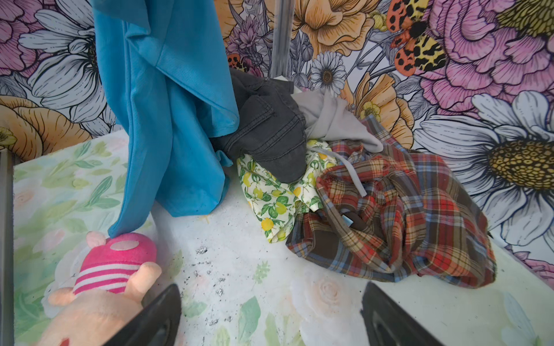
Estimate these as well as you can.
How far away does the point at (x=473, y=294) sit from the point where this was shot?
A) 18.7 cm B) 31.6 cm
B)
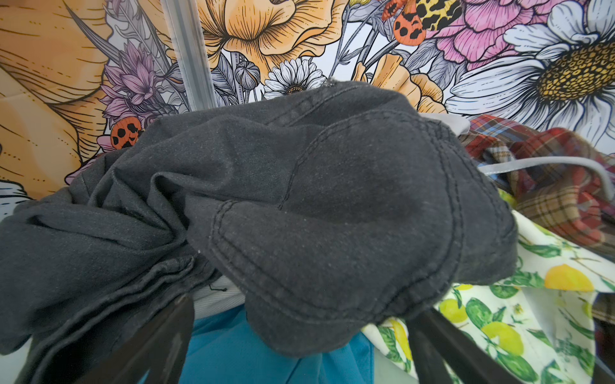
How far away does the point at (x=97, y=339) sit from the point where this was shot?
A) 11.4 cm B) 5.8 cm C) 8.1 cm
A)
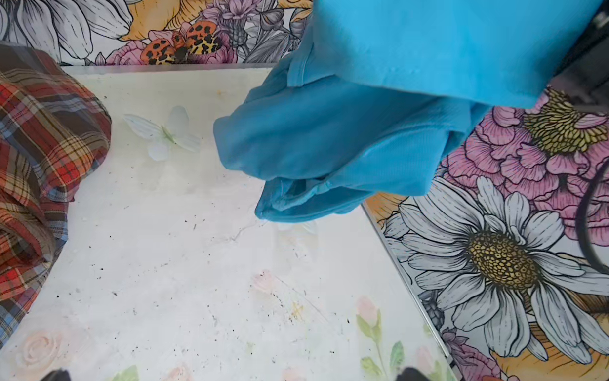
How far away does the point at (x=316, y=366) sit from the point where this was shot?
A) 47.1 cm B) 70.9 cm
A)
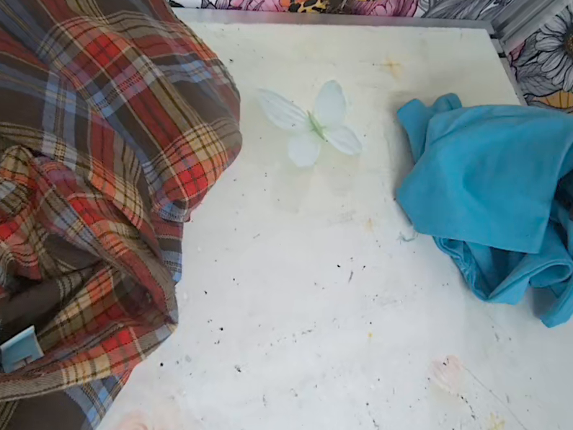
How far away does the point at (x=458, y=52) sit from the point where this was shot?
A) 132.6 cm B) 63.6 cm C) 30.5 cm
B)
